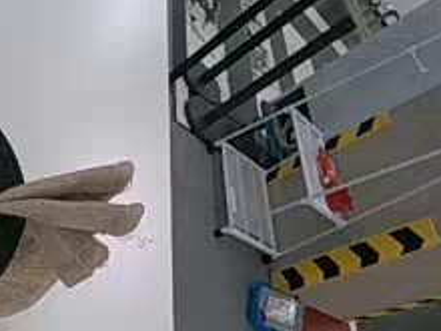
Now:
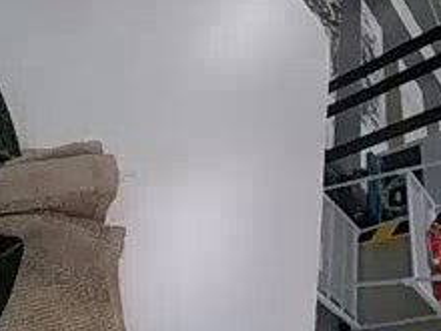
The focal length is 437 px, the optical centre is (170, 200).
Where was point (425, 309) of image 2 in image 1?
[327, 224]
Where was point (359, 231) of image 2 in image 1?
[266, 172]
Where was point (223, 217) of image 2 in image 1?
[77, 119]
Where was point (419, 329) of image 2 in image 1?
[326, 243]
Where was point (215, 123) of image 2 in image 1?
[60, 52]
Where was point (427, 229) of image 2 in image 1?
[317, 155]
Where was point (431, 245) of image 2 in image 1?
[321, 167]
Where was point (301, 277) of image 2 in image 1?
[154, 162]
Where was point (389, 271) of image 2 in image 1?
[295, 200]
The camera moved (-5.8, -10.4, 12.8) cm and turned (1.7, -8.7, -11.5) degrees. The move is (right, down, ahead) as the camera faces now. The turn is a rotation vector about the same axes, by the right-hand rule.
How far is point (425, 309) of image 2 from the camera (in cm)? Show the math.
Match in image 1: (327, 224)
Lens distortion: small
Corrected for the turn = (327, 224) rotated by (-1.7, 8.7, 11.5) degrees = (397, 279)
Parallax in y = 279 - 309 = -30 px
Pixels from centre = 279 - 200 = 79 px
Depth = (focal length * move down - pixels from centre * move ahead) / parallax = (437 * (-10.4) - 79 * 12.8) / (-30) = (-4544.8 - 1011.2) / (-30) = -5556 / (-30) = 185.2 cm
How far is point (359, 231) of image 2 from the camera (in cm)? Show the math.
Match in image 1: (266, 172)
Lens distortion: small
Corrected for the turn = (266, 172) rotated by (-1.7, 8.7, 11.5) degrees = (341, 211)
Parallax in y = 211 - 231 = -20 px
Pixels from centre = 211 - 200 = 11 px
Depth = (focal length * move down - pixels from centre * move ahead) / parallax = (437 * (-10.4) - 11 * 12.8) / (-20) = (-4544.8 - 140.8) / (-20) = -4685.6 / (-20) = 234.3 cm
